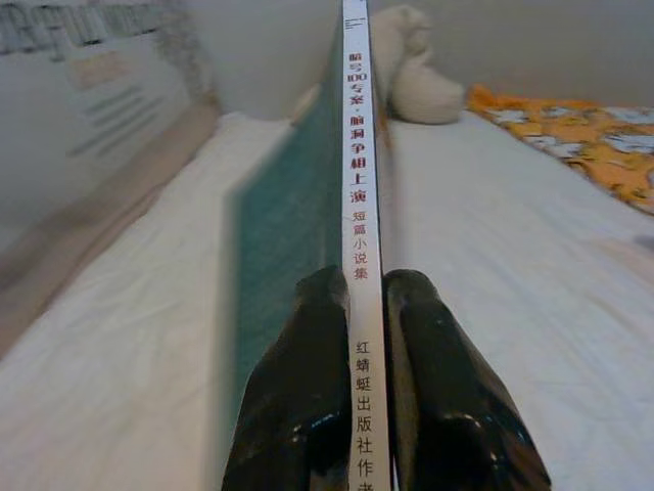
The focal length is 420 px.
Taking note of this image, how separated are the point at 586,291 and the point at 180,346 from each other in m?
0.45

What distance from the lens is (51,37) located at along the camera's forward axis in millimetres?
581

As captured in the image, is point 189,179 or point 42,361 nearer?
point 42,361

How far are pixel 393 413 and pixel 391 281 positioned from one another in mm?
27

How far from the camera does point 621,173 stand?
0.79 meters

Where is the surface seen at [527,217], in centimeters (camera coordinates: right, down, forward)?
(31.0, -4.8, 65.7)

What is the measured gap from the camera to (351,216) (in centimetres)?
10.5

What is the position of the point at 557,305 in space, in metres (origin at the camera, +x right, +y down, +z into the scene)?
(0.252, 0.064, 0.464)

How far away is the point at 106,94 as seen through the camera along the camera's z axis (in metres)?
0.71

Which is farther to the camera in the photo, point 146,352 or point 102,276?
point 102,276

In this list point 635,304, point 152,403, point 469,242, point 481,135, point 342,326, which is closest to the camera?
point 342,326

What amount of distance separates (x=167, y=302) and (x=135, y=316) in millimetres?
37

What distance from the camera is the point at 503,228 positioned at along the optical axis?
2.046ft

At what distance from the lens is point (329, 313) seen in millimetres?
77

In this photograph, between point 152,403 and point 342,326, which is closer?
point 342,326

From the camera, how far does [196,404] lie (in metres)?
0.36

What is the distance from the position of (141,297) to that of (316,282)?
18.40 inches

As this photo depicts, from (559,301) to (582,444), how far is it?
186 mm

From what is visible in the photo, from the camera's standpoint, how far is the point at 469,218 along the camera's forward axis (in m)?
0.66

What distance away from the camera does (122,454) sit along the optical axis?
320 millimetres

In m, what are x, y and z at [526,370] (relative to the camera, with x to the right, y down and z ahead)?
(0.180, 0.113, 0.384)

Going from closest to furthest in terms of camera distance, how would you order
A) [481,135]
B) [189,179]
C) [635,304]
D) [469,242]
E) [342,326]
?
[342,326], [635,304], [469,242], [189,179], [481,135]

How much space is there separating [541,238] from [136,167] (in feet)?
2.33
